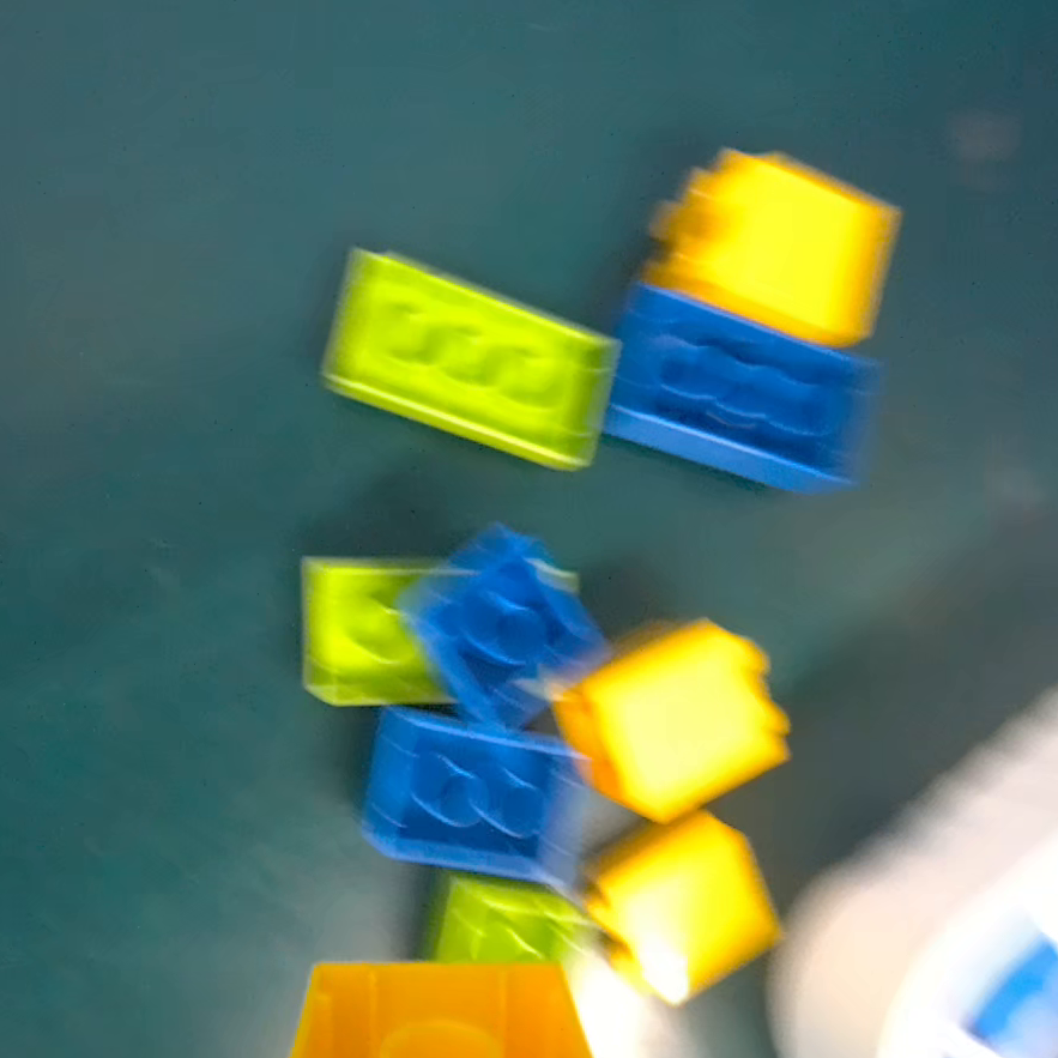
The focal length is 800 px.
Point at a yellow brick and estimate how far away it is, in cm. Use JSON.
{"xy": [779, 245], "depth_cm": 20.2}
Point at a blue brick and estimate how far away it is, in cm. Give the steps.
Position in the image: (748, 400)
Endpoints: (622, 357), (861, 434)
Apparent span = √((861 - 622)² + (434 - 357)²) = 251 px
Real span ≈ 6.9 cm
Depth = focal length · real span / apparent span = 800 · 6.9 / 251 = 22.0 cm
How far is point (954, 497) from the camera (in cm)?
25.0
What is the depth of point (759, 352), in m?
0.212
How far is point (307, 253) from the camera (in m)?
0.208
